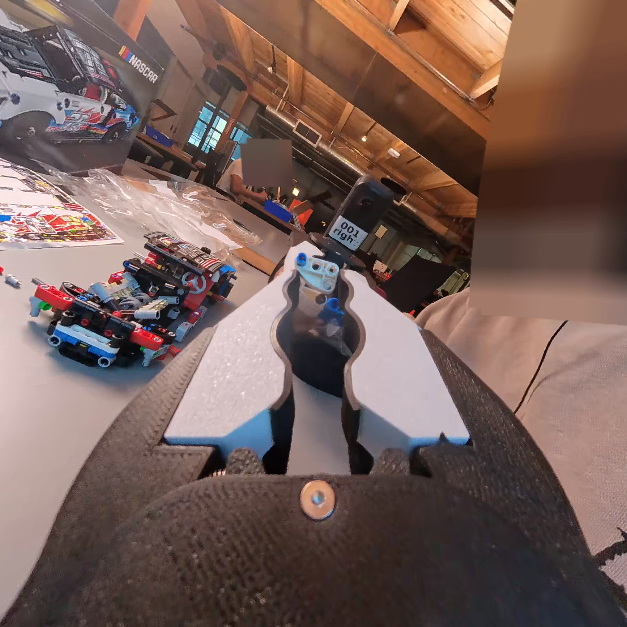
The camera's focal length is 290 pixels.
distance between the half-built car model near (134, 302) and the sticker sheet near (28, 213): 212 millimetres
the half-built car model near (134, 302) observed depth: 233 millimetres
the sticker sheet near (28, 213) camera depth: 319 millimetres
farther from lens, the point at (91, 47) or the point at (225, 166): The point at (225, 166)
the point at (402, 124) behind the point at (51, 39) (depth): 3553 millimetres
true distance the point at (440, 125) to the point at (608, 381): 4587 millimetres
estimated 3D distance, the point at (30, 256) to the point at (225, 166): 2969 millimetres
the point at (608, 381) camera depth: 204 millimetres
